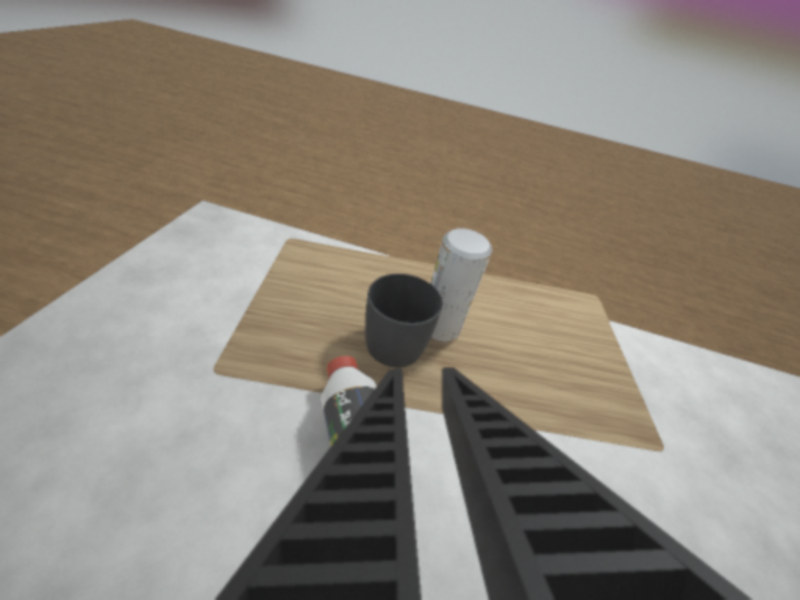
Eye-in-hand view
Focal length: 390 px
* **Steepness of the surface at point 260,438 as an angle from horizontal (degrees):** 0
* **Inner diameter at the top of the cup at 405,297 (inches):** 3.0
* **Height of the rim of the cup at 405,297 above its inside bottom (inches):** 2.9
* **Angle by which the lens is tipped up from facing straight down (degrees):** 49
